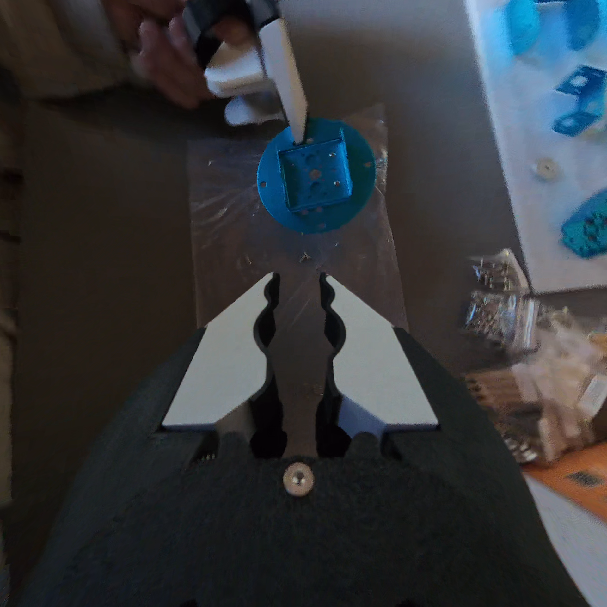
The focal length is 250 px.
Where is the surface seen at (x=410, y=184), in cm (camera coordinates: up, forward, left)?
(10.8, 23.1, -9.7)

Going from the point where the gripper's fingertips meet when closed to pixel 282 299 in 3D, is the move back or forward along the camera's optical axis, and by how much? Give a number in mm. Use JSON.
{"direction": "forward", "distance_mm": 66}

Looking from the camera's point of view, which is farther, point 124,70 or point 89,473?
point 124,70

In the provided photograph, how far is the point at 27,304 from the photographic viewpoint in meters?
0.216

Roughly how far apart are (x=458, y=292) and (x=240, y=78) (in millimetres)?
227

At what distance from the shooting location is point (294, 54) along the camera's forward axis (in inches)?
9.72

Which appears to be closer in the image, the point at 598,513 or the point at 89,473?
the point at 89,473

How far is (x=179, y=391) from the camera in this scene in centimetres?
7.1

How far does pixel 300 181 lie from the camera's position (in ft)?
0.560

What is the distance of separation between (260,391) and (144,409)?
3.0 centimetres

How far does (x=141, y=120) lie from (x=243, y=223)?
0.463 ft

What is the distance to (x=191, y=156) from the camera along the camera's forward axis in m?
0.234

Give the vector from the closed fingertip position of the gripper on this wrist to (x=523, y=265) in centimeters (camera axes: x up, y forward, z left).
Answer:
(1.8, 6.9, -19.2)

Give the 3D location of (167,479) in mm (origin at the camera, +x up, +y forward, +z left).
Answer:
(-34, 50, 26)

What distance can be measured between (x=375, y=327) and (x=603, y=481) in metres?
0.207

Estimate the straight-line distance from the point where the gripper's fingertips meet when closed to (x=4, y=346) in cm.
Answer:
24.8

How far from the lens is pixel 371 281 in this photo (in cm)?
22.0

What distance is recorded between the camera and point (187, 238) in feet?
0.736

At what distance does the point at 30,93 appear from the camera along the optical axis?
9.17 inches

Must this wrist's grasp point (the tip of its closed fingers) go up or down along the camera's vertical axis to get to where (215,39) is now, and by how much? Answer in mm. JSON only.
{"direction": "up", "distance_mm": 153}

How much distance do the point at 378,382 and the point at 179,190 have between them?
0.788ft

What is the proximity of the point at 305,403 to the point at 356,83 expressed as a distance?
0.977ft

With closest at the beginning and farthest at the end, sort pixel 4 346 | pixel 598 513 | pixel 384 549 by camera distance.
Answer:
pixel 384 549
pixel 598 513
pixel 4 346

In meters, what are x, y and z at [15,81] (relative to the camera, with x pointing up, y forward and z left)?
(0.204, 0.234, 0.264)

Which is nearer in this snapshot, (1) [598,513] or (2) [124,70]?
(1) [598,513]

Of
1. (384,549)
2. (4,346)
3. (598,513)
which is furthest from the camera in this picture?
(4,346)

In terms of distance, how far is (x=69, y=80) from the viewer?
0.222m
